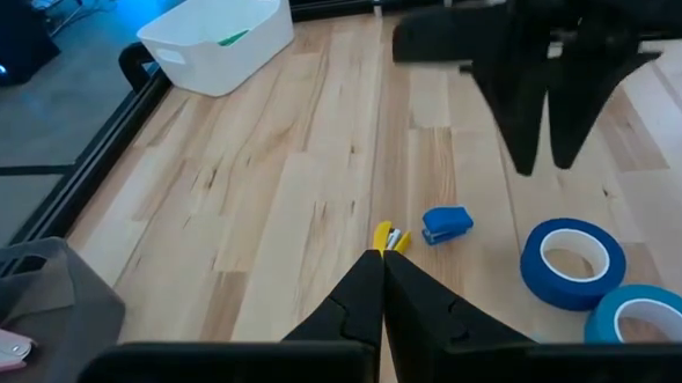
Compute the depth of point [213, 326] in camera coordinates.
~297 mm.
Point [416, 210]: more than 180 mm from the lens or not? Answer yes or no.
Yes.
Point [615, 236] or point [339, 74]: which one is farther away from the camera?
Point [339, 74].
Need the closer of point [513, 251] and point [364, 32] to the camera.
Point [513, 251].
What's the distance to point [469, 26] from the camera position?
~179 mm.
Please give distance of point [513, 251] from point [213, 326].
~245 mm.
